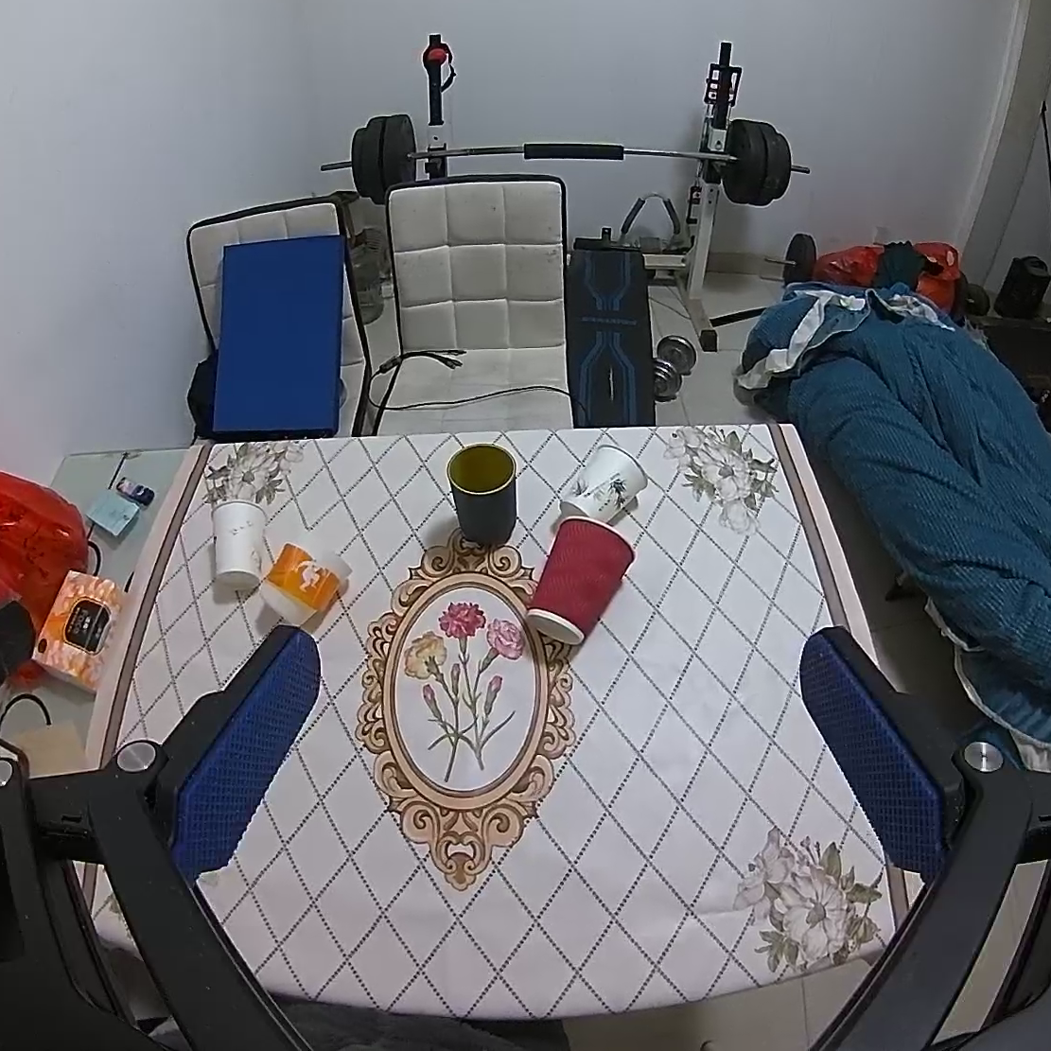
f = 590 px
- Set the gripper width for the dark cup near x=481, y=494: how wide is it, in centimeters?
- About 6.3 cm.
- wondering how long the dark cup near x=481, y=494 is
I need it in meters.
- About 0.114 m.
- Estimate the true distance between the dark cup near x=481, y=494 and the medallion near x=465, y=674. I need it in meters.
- About 0.179 m.
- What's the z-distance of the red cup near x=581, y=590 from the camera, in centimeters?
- About 54.2 cm.
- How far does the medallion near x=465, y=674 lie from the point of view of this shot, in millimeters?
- About 543 mm.
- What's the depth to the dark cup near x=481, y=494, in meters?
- About 0.568 m.
